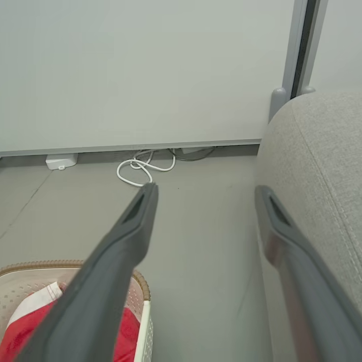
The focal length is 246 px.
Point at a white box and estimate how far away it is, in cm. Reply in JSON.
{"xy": [60, 161], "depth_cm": 82.4}
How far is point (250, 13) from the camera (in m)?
0.549
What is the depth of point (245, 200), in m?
0.689
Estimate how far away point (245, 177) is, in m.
0.764
